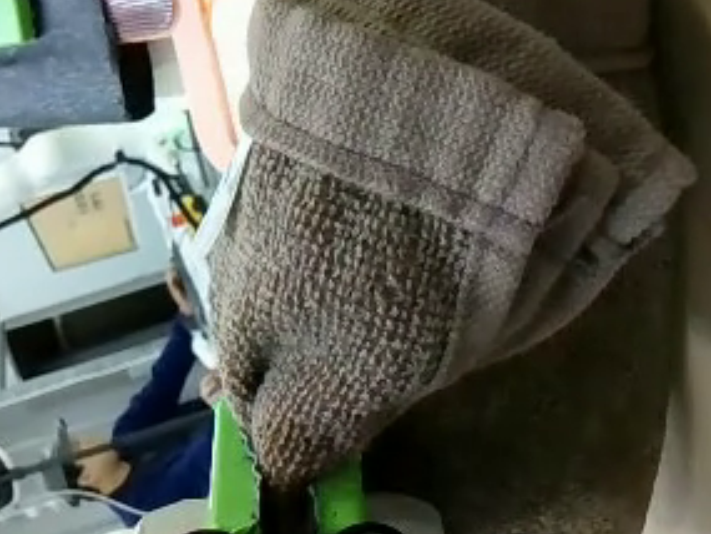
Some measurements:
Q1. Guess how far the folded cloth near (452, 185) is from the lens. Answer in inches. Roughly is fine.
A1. Somewhere near 5 in.

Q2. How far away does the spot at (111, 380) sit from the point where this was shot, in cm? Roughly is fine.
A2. Looks like 513 cm.

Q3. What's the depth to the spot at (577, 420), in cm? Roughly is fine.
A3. Maybe 16 cm.

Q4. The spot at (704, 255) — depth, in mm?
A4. About 175 mm from the camera.

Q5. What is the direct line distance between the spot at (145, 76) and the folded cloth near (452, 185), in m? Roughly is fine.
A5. Roughly 0.25 m.

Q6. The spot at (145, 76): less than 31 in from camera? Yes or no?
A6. Yes

